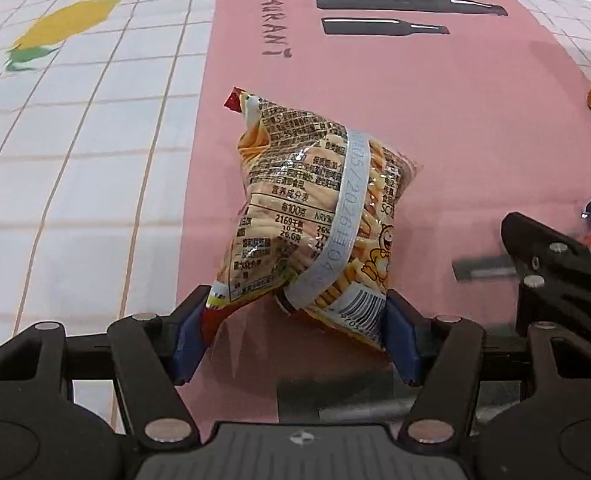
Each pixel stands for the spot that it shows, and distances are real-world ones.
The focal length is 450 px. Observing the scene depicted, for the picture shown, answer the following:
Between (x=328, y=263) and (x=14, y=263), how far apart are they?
15.2 cm

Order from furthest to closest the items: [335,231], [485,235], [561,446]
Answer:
[485,235] > [335,231] > [561,446]

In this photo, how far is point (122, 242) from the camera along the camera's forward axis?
0.628 feet

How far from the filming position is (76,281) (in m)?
0.18

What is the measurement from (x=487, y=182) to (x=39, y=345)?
0.21 m

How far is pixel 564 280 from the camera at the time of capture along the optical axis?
134 millimetres

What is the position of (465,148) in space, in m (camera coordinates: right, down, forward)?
(0.095, -0.050, 0.232)

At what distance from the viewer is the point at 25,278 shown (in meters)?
0.18

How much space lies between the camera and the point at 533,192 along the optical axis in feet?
0.70

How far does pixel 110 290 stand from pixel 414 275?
0.421 feet

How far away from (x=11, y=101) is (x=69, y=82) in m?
0.05

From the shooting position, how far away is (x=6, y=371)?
0.258 ft

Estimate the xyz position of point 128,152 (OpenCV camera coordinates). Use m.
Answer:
(-0.091, -0.046, 0.227)

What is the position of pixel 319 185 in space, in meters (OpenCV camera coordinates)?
(0.008, -0.017, 0.138)

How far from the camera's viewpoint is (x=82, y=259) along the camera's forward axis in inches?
7.31

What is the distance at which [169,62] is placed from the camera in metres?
0.28

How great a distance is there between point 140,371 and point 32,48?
1.131ft

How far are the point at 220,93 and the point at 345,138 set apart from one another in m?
0.14

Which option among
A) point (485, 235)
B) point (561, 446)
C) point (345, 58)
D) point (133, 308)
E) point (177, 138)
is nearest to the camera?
point (561, 446)

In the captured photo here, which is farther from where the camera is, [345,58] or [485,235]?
[345,58]

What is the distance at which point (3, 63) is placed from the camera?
0.29m

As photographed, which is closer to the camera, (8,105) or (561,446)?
(561,446)

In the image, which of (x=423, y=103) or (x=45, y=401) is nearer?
(x=45, y=401)
